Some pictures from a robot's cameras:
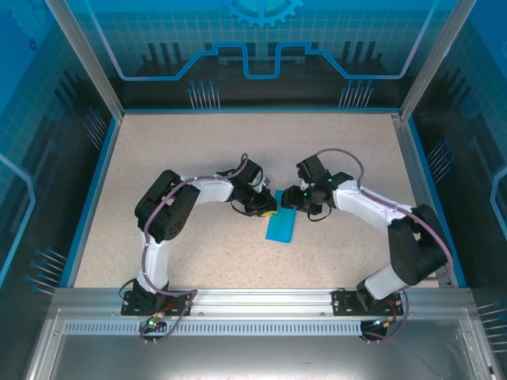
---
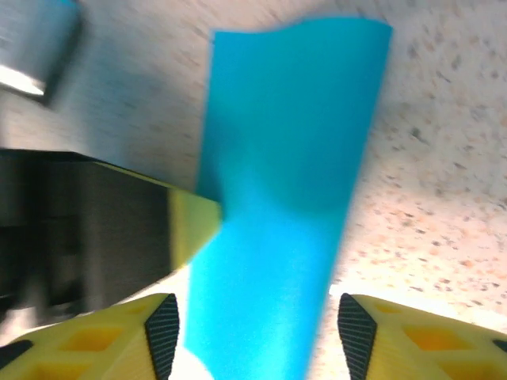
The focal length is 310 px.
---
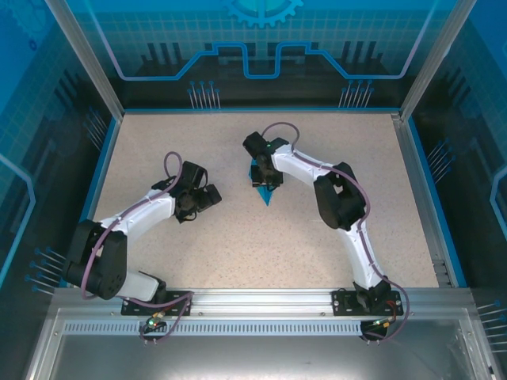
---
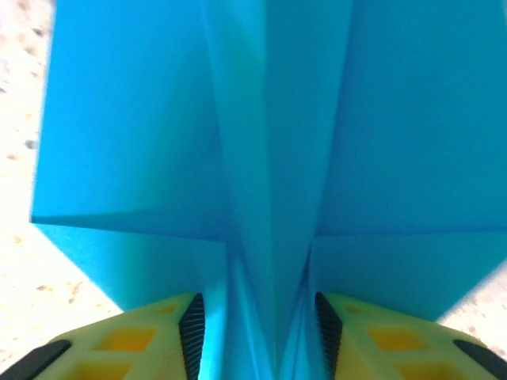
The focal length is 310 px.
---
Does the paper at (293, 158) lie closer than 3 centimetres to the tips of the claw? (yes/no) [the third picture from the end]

no

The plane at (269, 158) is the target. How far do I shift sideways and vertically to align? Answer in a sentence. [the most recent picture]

The horizontal and vertical correction to target the plane at (269, 158) is 0.3 centimetres right and 4.3 centimetres up.

